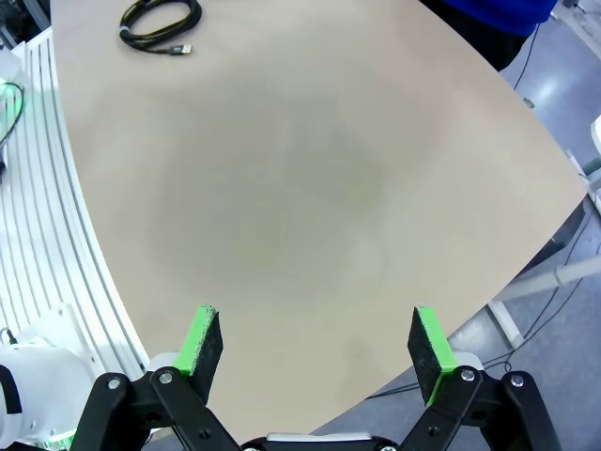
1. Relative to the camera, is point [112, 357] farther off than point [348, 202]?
Yes.
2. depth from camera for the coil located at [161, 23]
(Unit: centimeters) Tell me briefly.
44.2 centimetres from the camera.
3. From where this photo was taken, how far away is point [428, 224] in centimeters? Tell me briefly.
Maybe 35.2 centimetres.
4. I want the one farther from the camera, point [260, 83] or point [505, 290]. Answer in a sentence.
I'd go with point [505, 290].
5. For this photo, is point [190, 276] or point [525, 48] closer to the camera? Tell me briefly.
Point [190, 276], it seems.
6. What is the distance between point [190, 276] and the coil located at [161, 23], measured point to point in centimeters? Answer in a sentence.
My estimate is 40.9 centimetres.
